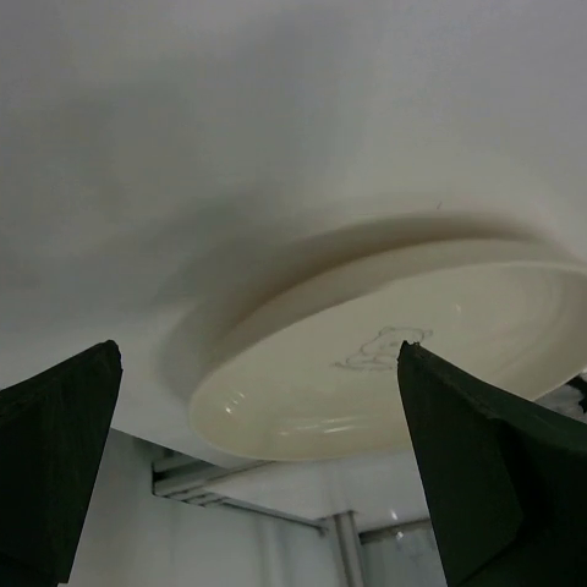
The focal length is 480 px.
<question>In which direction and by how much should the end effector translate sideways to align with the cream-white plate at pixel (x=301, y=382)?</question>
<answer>0.7 inches to the right to line up with the cream-white plate at pixel (x=301, y=382).</answer>
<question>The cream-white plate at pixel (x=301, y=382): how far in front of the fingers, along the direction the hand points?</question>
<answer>Looks like 1.7 inches.</answer>
